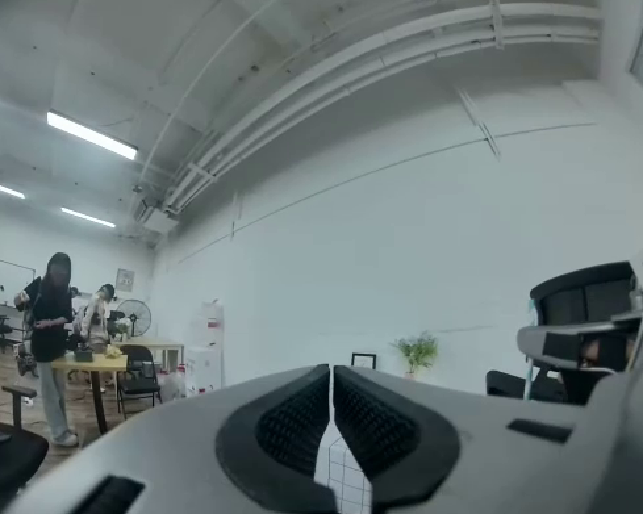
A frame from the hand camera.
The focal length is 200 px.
Looking through the camera, point <187, 300> is about 2.70m away.
Between point <178, 274> and point <264, 321>, the one closer to the camera is point <264, 321>.
The depth of point <196, 260> is 2.79m.
The depth of point <342, 84> is 1.25m.
Measured from the camera, point <487, 209> is 0.91m away.
